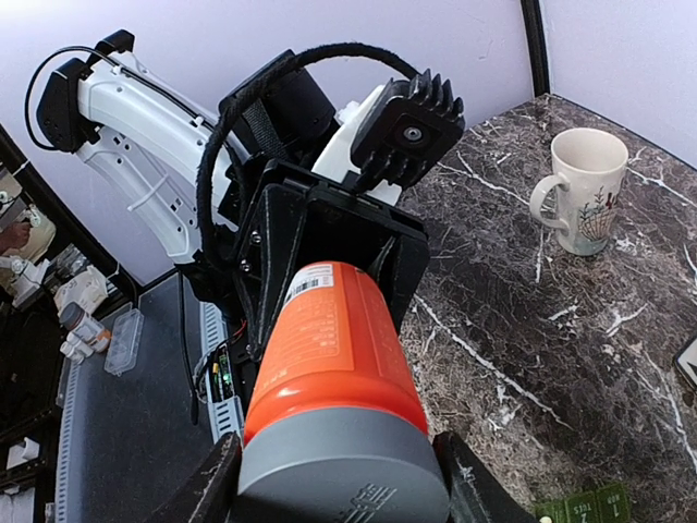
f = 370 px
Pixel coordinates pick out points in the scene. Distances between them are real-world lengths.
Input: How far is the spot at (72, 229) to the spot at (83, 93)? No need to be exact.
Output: Estimated: 0.42 metres.
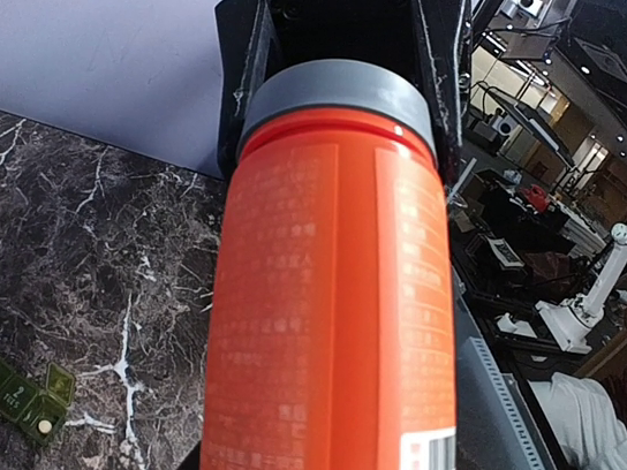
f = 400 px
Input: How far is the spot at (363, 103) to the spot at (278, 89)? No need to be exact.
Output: Estimated: 0.02 metres.
